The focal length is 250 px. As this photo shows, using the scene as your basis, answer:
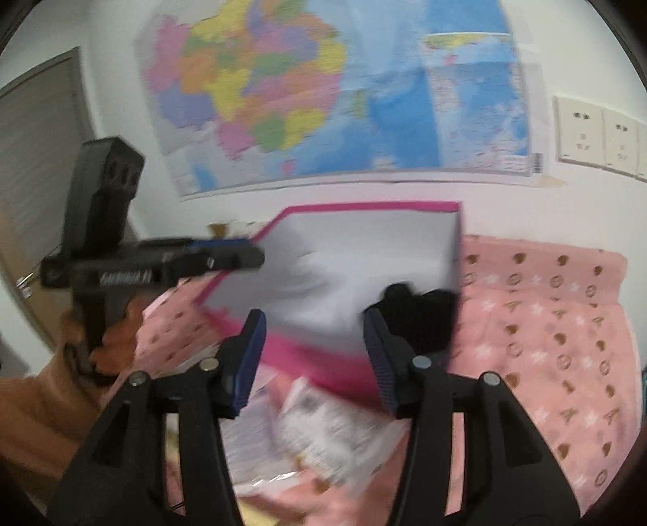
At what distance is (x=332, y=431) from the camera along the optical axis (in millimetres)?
179

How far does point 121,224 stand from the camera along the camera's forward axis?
158 mm

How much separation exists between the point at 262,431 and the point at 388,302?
0.642 feet

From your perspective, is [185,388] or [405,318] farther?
[405,318]

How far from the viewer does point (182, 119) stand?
0.52 metres

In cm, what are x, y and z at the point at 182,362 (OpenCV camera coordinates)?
(-21.0, 17.4, 33.2)

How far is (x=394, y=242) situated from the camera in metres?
0.38

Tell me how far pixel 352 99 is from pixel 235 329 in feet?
1.11

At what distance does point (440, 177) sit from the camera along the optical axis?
12.16 inches

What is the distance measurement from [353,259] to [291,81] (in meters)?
0.32

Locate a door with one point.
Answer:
(32, 161)

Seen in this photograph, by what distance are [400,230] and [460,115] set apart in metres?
0.19

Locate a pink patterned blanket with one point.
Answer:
(545,323)

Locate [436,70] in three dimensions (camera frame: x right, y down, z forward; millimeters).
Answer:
(153, -231, 221)

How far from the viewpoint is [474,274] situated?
32.6cm

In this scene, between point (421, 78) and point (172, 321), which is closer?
point (421, 78)

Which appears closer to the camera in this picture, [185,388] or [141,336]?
[185,388]

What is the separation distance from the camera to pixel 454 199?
0.32 metres

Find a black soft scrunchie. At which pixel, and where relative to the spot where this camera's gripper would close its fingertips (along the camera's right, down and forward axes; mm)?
[420,316], offset (108, 27, 104)

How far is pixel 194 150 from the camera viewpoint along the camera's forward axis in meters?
0.57
